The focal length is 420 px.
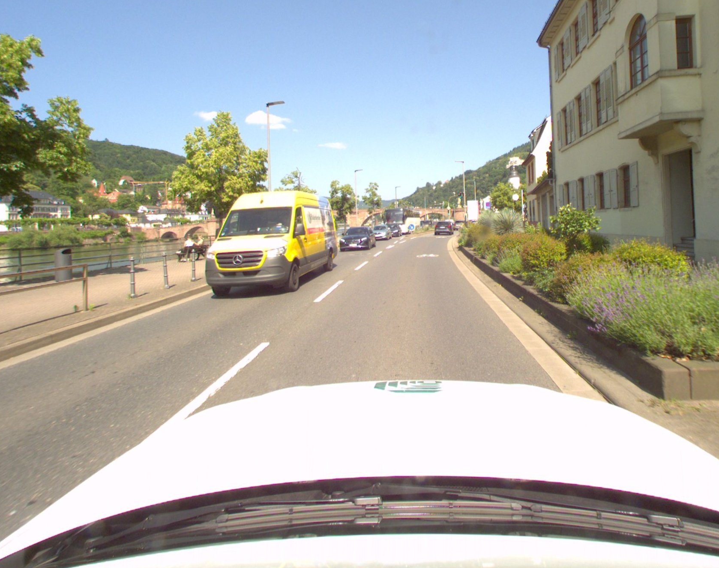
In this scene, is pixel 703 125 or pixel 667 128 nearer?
pixel 703 125

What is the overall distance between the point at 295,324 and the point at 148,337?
7.01 feet

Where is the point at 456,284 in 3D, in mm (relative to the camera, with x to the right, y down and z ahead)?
(2335, -8, 9749)

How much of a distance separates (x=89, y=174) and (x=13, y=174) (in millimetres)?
1853

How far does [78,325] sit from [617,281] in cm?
808

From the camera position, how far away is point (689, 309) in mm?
3430

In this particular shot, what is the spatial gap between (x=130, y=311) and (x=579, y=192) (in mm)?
18071

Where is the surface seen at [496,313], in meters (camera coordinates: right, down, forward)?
(2.26, 0.47, 6.72)

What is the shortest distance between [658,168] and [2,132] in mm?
18180

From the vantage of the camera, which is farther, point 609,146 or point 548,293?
point 609,146

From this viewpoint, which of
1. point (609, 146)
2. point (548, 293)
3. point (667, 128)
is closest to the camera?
point (548, 293)

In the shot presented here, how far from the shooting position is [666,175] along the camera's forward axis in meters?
11.0

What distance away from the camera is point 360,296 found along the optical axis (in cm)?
907

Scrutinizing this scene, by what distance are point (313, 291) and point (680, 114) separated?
32.8 feet

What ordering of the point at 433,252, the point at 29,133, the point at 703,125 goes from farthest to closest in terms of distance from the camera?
1. the point at 433,252
2. the point at 29,133
3. the point at 703,125

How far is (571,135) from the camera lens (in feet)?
59.7

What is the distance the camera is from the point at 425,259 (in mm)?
17446

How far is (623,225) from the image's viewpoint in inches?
548

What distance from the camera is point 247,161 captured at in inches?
923

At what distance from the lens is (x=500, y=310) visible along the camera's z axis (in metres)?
6.82

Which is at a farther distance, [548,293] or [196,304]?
[196,304]

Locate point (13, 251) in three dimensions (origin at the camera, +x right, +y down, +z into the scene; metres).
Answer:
(-10.81, -1.14, 14.36)

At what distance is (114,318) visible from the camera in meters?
8.21
